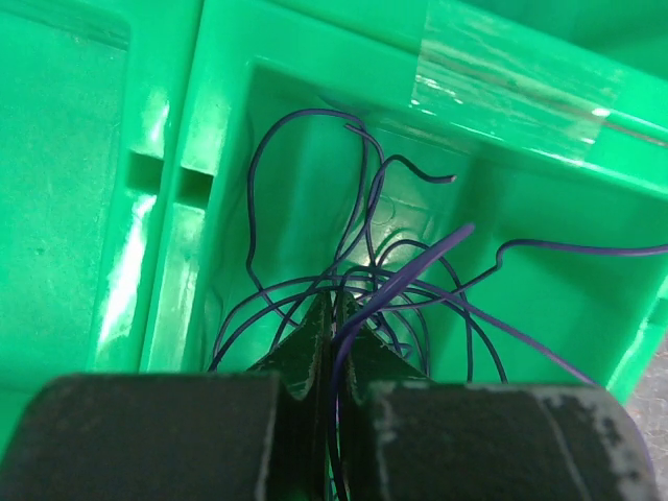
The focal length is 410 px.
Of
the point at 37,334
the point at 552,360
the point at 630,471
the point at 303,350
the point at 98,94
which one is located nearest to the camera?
the point at 630,471

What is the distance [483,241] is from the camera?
16.1cm

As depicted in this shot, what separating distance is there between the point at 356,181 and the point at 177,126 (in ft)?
0.29

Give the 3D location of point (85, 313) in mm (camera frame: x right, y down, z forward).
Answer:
(-102, 25, 163)

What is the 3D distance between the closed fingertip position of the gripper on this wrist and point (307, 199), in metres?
0.04

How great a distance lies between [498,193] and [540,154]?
0.08 m

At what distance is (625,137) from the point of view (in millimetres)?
83

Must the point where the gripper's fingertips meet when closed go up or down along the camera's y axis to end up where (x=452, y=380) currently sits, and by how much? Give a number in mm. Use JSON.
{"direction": "down", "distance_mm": 34}

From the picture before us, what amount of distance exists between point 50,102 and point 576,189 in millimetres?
175

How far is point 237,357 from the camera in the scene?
0.17 metres

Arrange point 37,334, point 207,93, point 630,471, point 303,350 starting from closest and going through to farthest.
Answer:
point 630,471 → point 207,93 → point 303,350 → point 37,334

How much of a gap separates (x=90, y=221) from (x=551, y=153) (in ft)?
0.51

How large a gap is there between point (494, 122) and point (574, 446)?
0.06 m

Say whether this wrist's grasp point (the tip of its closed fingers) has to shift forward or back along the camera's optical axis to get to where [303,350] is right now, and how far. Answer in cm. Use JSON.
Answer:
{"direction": "back", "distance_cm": 5.6}

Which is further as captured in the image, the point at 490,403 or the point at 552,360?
the point at 552,360

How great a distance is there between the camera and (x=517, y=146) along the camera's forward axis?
0.267 feet

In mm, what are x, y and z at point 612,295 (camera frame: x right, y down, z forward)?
(70, 11, 104)

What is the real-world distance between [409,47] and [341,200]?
0.09 m

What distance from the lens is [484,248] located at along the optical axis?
16.0 centimetres

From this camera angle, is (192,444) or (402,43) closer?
(192,444)

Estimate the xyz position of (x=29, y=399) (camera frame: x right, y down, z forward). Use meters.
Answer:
(-0.131, 0.062, 0.170)

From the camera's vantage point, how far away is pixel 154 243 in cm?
8.0

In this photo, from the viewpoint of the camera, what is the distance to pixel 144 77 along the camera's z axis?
7.1 centimetres

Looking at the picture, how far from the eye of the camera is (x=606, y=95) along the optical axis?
0.08m

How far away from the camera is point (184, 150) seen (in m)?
0.07

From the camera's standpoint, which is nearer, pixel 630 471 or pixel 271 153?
pixel 630 471

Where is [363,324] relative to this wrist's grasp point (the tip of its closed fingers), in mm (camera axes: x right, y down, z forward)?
(9, 0, -39)
